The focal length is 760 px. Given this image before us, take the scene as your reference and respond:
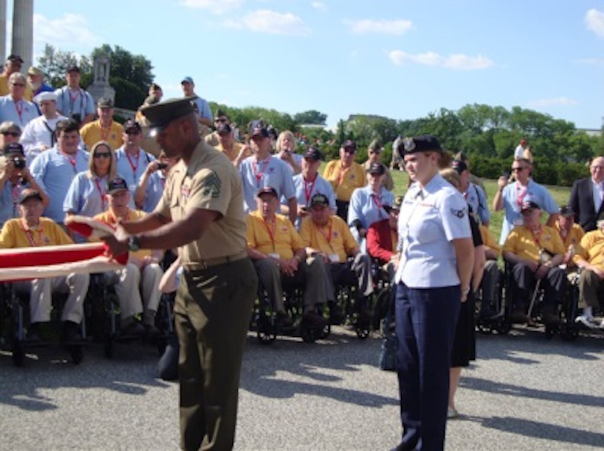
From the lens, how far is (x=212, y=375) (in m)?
3.99

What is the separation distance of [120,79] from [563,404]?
243ft

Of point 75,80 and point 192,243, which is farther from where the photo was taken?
point 75,80

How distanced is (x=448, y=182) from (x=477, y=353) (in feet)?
11.8

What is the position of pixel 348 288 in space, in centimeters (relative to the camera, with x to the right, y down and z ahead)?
(53, 73, 872)

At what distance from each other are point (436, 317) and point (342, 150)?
6.68 metres

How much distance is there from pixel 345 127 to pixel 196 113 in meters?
67.3

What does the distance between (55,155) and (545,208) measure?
6312 mm

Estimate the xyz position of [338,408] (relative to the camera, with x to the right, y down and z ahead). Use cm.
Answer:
(28, 143, 591)

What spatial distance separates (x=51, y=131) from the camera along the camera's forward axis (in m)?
9.97

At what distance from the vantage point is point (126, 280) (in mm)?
7148

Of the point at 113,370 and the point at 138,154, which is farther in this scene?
the point at 138,154

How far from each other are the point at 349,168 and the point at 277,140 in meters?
2.94

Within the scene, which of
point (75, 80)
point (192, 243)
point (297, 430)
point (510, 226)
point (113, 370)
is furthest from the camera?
point (75, 80)

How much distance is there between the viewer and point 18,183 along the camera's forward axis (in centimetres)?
799

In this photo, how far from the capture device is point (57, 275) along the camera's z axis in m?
4.05

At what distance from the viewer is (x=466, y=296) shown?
5008 millimetres

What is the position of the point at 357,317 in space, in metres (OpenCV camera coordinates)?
(0.62, 1.02, 8.40)

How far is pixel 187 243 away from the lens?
3.57 meters

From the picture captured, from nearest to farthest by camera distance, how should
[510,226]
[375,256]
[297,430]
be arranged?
[297,430] < [375,256] < [510,226]

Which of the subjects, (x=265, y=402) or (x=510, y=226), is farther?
(x=510, y=226)

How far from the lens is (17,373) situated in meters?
6.42

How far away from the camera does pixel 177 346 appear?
645 centimetres
